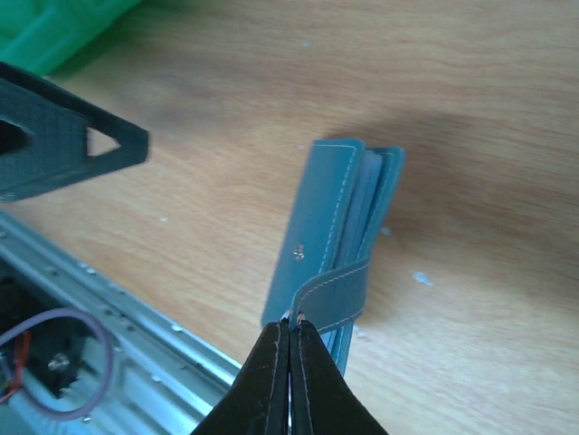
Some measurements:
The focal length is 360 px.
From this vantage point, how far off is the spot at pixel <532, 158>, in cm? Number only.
15.7
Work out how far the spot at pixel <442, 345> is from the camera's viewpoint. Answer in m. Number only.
0.174
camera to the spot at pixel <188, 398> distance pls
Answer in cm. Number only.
24.6
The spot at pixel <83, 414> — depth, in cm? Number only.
28.4
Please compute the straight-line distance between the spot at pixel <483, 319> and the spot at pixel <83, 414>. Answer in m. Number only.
0.304
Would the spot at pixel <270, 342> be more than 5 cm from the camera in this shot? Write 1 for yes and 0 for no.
1
